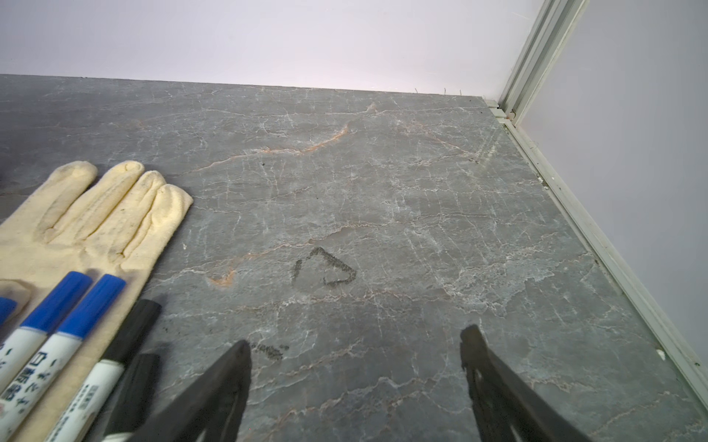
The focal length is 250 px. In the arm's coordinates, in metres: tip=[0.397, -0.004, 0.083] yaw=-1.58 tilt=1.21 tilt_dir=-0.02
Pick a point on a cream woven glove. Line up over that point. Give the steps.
Cream woven glove: at (96, 214)
Where the gripper would land: (352, 389)
Offset right in the image ≈ -0.207 m
Offset up in the image ≈ 0.110 m
Image right, in the arm's axes = (cos(yaw), sin(yaw)) = (cos(-1.58), sin(-1.58)) = (-0.009, -1.000)
Image up, in the arm's axes = (-sin(yaw), cos(yaw)) = (1.000, -0.009)
Move = offset right × image right + offset up × image up = -0.207 × (-0.009, -1.000) + 0.110 × (1.000, -0.009) = (0.112, 0.206) m
Goal = tip + move = (0.397, -0.004) + (0.112, 0.206) = (0.509, 0.202) m
Length of the move = √(0.112² + 0.206²) = 0.234 m
Lined up to begin with (within 0.02 m)? 0.234 ≥ 0.02, so no
